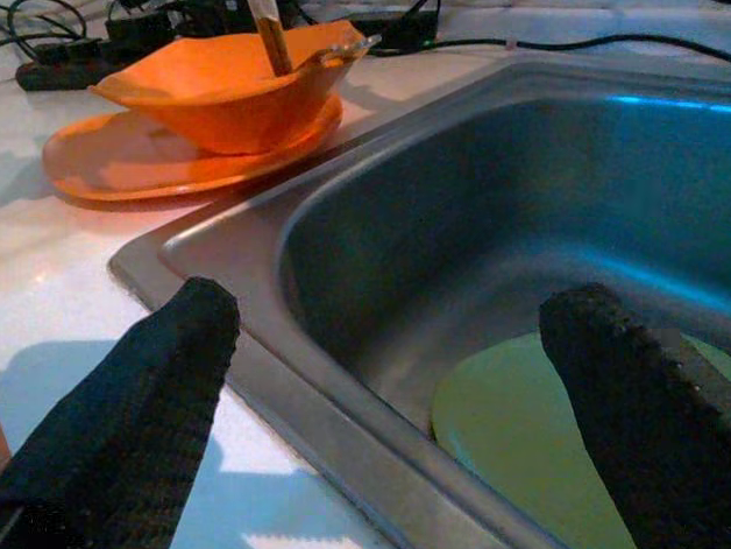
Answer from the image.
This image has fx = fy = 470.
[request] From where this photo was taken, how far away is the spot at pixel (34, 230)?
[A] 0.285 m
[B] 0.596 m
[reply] A
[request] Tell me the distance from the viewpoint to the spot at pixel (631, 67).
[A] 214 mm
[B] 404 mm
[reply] B
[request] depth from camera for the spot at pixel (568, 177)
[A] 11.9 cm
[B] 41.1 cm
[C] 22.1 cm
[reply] B
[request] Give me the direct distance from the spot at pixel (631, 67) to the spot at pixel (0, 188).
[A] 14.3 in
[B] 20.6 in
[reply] B
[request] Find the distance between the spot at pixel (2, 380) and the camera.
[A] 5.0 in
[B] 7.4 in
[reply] B
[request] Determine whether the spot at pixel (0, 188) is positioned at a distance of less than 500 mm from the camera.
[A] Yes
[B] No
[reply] A
